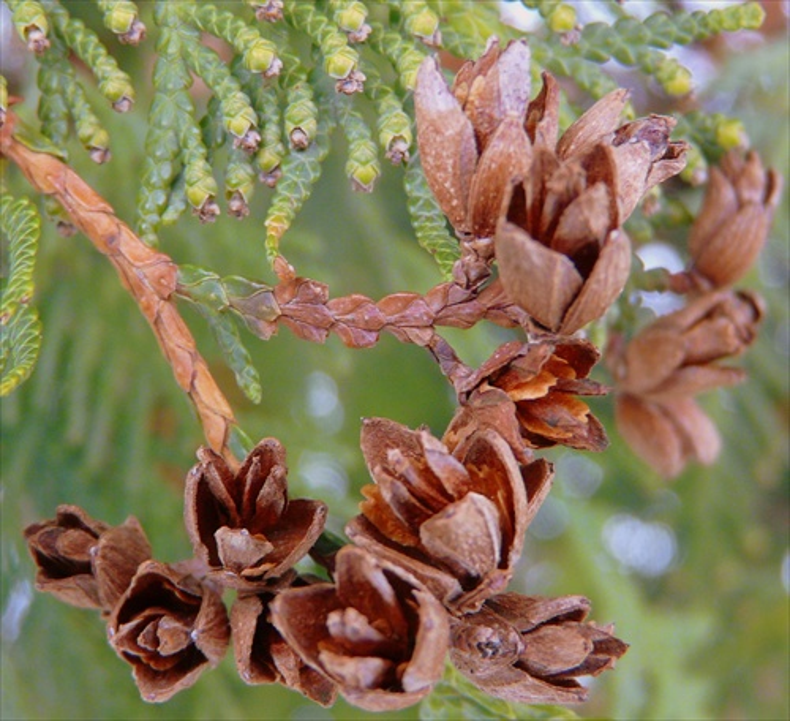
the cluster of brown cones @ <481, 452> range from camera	8 centimeters.
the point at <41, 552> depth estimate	9 centimeters.
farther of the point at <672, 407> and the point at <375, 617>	The point at <672, 407>.
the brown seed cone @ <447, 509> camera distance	8 centimeters.
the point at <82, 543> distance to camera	9 centimeters.
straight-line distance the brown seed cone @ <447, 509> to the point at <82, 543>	3 centimeters.
